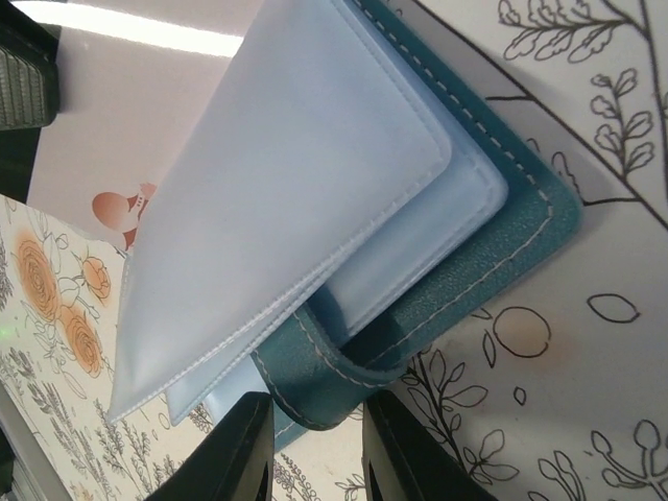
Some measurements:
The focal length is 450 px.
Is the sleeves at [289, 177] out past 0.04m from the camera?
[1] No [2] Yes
[2]
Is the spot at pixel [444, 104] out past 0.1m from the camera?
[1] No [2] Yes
[1]
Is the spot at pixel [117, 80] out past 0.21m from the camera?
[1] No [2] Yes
[1]
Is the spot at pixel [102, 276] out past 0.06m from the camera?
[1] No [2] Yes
[2]
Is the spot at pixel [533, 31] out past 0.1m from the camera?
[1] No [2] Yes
[1]
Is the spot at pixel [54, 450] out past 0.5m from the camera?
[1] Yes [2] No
[2]
